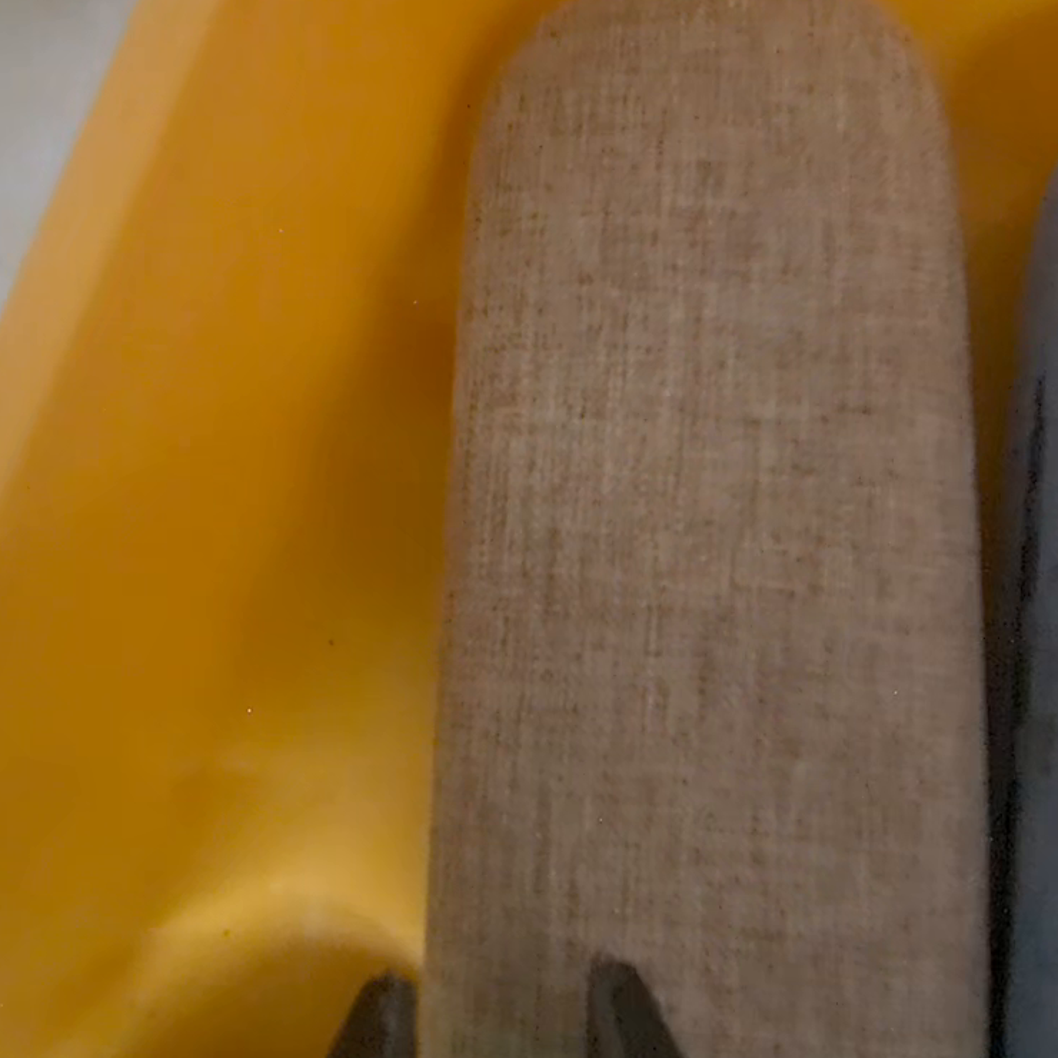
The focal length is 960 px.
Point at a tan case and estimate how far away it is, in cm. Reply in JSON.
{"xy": [708, 548], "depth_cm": 10.2}
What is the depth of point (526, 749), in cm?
10.1
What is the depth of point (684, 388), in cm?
10.6
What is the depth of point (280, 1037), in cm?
13.2
